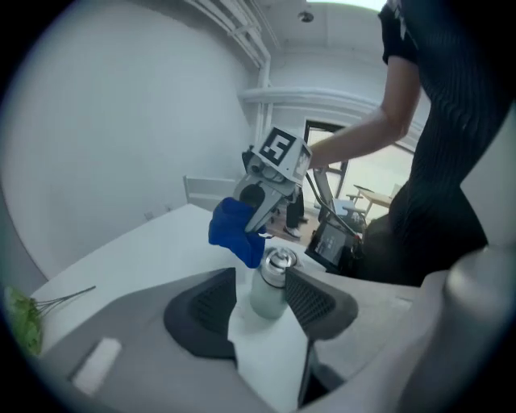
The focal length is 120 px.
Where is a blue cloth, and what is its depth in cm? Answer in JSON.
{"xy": [231, 214], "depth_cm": 20.3}
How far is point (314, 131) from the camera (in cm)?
209.9
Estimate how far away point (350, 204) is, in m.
1.29
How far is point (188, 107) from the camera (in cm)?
108.9
